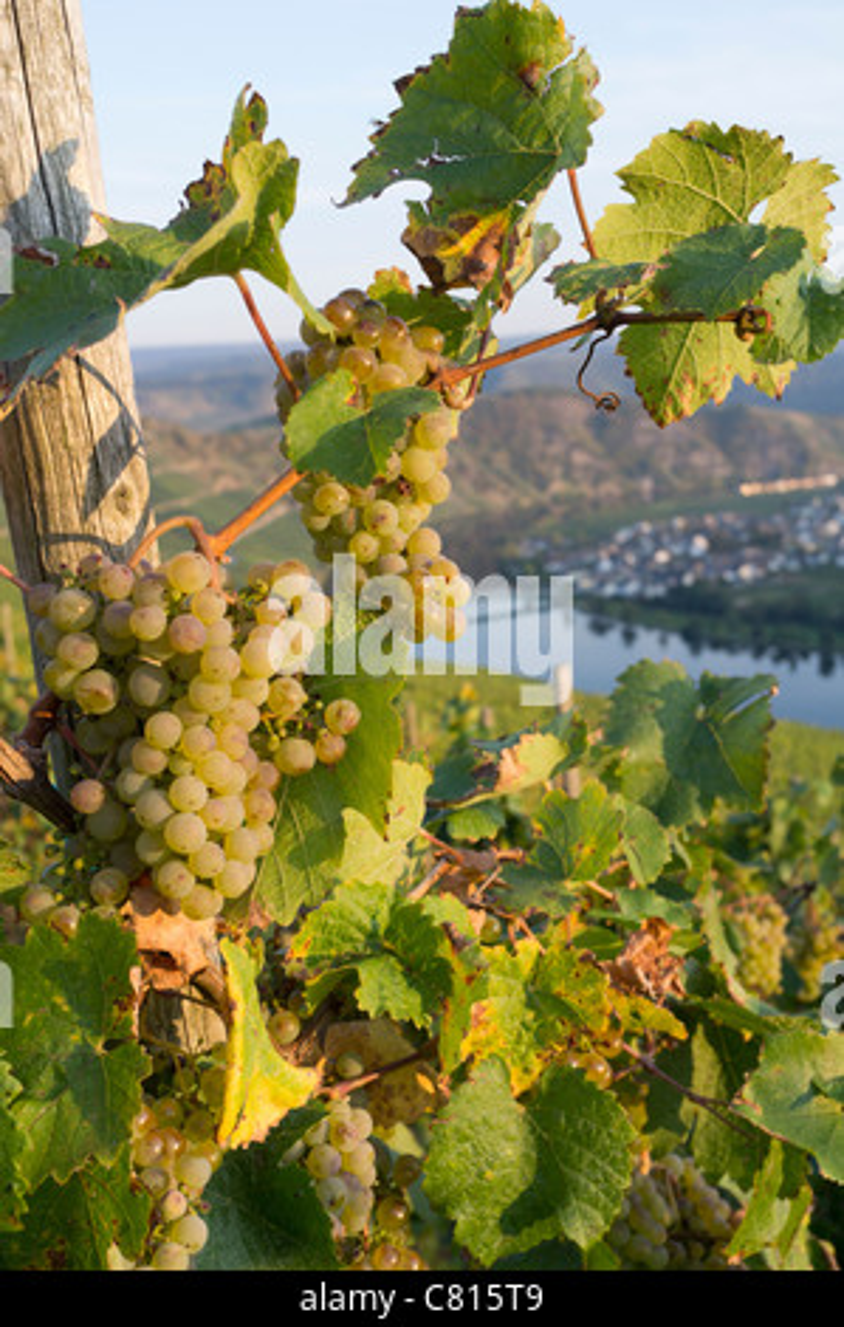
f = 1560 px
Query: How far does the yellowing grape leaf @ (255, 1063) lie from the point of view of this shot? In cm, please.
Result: Around 67.0 cm.
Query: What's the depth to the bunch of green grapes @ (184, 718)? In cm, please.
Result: Roughly 68.0 cm.
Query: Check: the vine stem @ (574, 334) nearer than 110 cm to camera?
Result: yes
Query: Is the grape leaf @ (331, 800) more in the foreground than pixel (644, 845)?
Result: yes
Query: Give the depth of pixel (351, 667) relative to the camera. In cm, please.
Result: I'd say 71.5 cm.
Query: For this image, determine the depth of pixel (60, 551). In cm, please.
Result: I'd say 75.7 cm.
